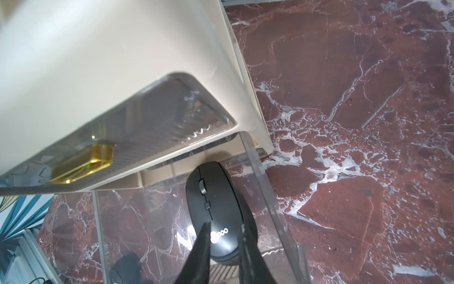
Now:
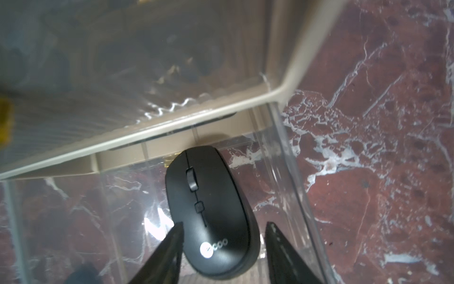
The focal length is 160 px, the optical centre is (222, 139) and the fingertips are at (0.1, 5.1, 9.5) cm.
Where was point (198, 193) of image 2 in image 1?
[207, 195]
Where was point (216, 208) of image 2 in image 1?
[219, 206]
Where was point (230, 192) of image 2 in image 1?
[229, 195]
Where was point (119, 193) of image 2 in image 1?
[156, 196]
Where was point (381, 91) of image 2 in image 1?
[379, 104]
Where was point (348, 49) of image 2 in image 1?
[344, 68]
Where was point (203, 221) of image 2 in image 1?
[210, 215]
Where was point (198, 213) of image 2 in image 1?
[207, 210]
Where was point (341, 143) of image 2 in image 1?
[341, 153]
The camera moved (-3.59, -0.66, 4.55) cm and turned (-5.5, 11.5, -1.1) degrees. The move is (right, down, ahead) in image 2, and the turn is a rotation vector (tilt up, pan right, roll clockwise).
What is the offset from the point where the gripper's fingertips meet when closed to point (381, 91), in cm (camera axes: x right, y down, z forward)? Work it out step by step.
Same point in image 1: (379, 104)
Lens distortion: small
Corrected for the turn = (379, 104) rotated by (5.5, -11.5, 1.1) degrees = (329, 97)
Shift in x = 329 - 381 = -52 px
Pixels from centre = 329 - 222 = 107 px
Depth = (focal length × move right - pixels from centre × move ahead) / shift = (160 × (-3.59) - 107 × 4.55) / (-52) = (-574.4 - 486.85) / (-52) = -1061.25 / (-52) = 20.4 cm
Right of the camera ≈ 20.4 cm
Down from the camera ≈ -5.7 cm
From the fingertips = (right, down, depth) - fingertips = (20.4, -5.7, 20.4) - (0.1, 5.1, 9.5) = (20.3, -10.8, 10.9) cm
Between the fingers? no
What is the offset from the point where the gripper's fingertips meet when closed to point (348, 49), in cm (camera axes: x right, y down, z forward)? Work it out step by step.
Same point in image 1: (344, 68)
Lens distortion: small
Corrected for the turn = (344, 68) rotated by (5.5, -11.5, 1.1) degrees = (305, 61)
Shift in x = 305 - 348 = -43 px
Pixels from centre = 305 - 222 = 83 px
Depth = (focal length × move right - pixels from centre × move ahead) / shift = (160 × (-3.59) - 83 × 4.55) / (-43) = (-574.4 - 377.65) / (-43) = -952.05 / (-43) = 22.1 cm
Right of the camera ≈ 17.5 cm
Down from the camera ≈ -11.6 cm
From the fingertips = (right, down, depth) - fingertips = (17.5, -11.6, 22.1) - (0.1, 5.1, 9.5) = (17.4, -16.7, 12.6) cm
Between the fingers? no
